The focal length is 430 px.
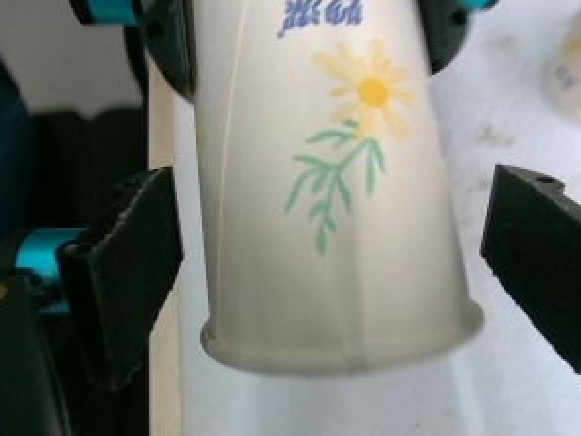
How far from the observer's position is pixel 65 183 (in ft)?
1.07

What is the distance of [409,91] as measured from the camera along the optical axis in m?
0.08

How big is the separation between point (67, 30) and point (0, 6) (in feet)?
0.72

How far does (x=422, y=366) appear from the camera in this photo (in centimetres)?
18.6

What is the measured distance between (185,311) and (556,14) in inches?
11.63

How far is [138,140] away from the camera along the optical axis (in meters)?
0.35

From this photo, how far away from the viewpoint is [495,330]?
0.19 m

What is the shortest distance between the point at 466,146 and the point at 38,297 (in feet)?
0.72

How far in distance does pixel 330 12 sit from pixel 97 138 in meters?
0.31

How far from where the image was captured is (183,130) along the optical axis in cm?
23.9

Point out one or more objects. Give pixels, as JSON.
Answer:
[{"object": "cup", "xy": [324, 224]}]

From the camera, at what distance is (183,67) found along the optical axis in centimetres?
9.3

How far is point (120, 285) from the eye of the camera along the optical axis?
77mm

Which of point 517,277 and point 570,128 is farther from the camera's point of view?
point 570,128

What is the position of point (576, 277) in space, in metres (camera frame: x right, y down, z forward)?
(0.051, 0.011, 0.075)

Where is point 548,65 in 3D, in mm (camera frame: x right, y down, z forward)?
(152, -90, 247)

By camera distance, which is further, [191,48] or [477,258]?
[477,258]
